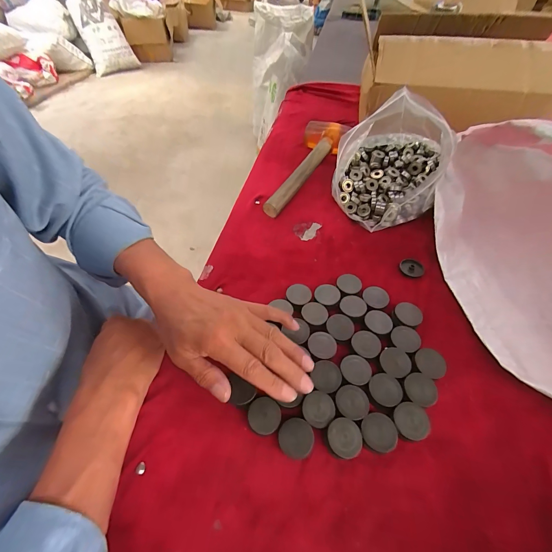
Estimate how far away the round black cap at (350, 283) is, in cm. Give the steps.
Edge pixels: (336, 284), (362, 284)
True size ≈ 3.5 cm
Apparent size = 362 − 336 = 26 px
Focal length ≈ 280 px
Distance from the camera = focal length × true size / apparent size = 280 × 3.5 / 26 = 37.7 cm
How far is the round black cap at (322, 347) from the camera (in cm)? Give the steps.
Edge pixels: (307, 345), (337, 345)
True size ≈ 3.3 cm
Apparent size = 337 − 307 = 30 px
Distance from the camera = focal length × true size / apparent size = 280 × 3.3 / 30 = 30.8 cm
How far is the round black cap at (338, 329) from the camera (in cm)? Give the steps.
Edge pixels: (326, 327), (354, 327)
True size ≈ 3.4 cm
Apparent size = 354 − 326 = 28 px
Distance from the camera = focal length × true size / apparent size = 280 × 3.4 / 28 = 34.0 cm
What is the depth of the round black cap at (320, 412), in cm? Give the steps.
Edge pixels: (318, 391), (318, 428)
True size ≈ 3.7 cm
Apparent size = 428 − 391 = 37 px
Distance from the camera = focal length × true size / apparent size = 280 × 3.7 / 37 = 28.0 cm
